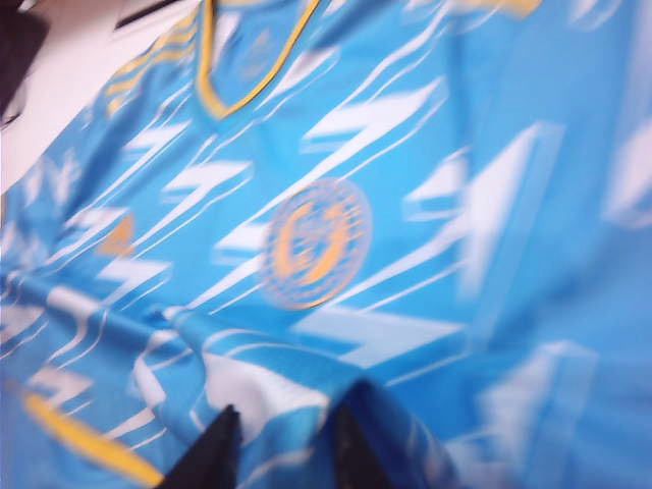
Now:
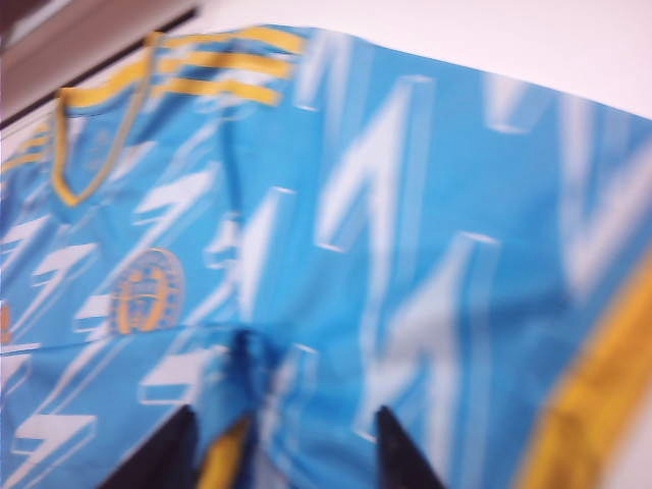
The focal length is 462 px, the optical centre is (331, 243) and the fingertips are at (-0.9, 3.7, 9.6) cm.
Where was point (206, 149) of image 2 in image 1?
[418, 65]
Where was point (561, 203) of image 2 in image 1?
out of view
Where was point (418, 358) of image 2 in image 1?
out of view
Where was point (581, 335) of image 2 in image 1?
out of view
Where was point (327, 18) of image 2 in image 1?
out of view
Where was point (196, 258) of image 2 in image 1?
[393, 202]
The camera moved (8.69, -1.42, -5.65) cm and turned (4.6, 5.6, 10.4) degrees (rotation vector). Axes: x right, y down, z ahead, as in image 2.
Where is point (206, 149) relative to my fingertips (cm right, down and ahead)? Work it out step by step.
In image 1: (418, 65)
Lens distortion: small
Without the rotation = (418, 65) rotated by (-4.6, -5.6, -10.4) degrees = (342, 100)
Parallax in x = 342 - 206 = 136 px
Pixels from centre = 342 - 331 = 11 px
Depth = (focal length * move right - pixels from centre * move ahead) / parallax = (462 * 8.69 - 11 * (-5.65)) / 136 = (4014.78 - (-62.15)) / 136 = 4076.93 / 136 = 30.0 cm
Right of the camera = (x - centre x) * depth / focal length = (206 - 331) * 30.0 / 462 = -8.1 cm
Down from the camera = (y - centre y) * depth / focal length = (149 - 243) * 30.0 / 462 = -6.1 cm
From the fingertips = (right, down, depth) - fingertips = (-8.1, -6.1, 30.0) - (-0.9, 3.7, 9.6) = (-7.2, -9.8, 20.4) cm
Would closing now pinch that exact spot? no
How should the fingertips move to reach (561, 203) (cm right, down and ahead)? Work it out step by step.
In image 1: out of view, so can't triangulate
Estimated depth ~ 18.5 cm
Right of the camera = (x - centre x) * depth / focal length = (561 - 331) * 18.5 / 462 = 9.2 cm
Down from the camera = (y - centre y) * depth / focal length = (203 - 243) * 18.5 / 462 = -1.6 cm
From the fingertips = (right, down, depth) - fingertips = (9.2, -1.6, 18.5) - (-0.9, 3.7, 9.6) = (10.1, -5.3, 8.9) cm
Would closing now pinch that exact spot? no
